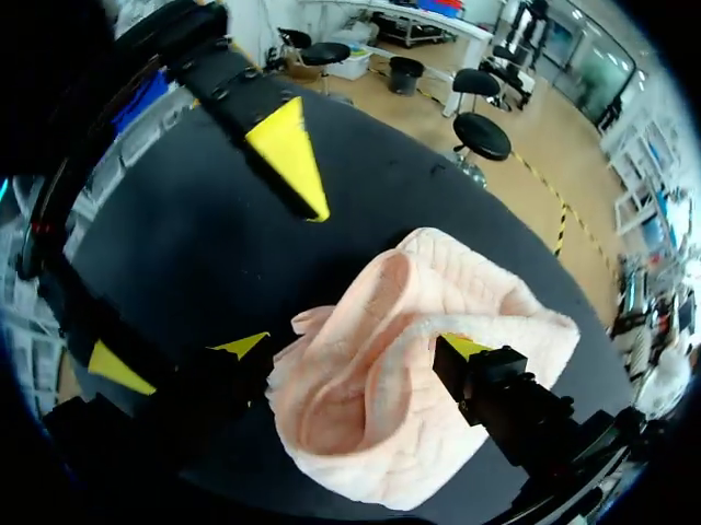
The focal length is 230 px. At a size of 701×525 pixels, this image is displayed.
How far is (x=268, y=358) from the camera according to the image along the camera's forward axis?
9.4cm

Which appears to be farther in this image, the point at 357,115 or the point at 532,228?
the point at 532,228

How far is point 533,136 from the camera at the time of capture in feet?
4.531

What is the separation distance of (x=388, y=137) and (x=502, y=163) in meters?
1.427

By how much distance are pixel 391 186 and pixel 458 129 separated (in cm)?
85.9

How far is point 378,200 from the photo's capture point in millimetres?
232

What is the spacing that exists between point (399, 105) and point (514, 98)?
1.451m

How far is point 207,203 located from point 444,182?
27.6 centimetres

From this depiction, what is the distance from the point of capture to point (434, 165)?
25.0 centimetres

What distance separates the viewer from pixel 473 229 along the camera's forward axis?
0.748 ft

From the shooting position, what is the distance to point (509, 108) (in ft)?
4.881

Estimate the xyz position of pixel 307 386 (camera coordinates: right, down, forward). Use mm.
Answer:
(-34, 88, 141)

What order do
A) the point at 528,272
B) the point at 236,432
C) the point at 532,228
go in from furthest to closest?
the point at 532,228, the point at 528,272, the point at 236,432

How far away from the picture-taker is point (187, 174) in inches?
9.31

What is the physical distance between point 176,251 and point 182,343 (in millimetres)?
103

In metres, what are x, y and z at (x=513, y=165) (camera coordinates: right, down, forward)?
(1.083, -0.652, 1.223)

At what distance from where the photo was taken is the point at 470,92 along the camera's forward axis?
2.348 feet

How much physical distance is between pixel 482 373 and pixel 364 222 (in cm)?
18.2

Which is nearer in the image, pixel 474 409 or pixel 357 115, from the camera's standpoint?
pixel 474 409

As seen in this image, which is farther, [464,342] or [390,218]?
[390,218]

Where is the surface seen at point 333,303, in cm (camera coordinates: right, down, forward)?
(-1.9, 3.7, 19.6)

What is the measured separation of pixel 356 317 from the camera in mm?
159

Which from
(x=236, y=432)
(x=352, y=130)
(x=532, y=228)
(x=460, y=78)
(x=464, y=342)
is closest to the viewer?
(x=464, y=342)
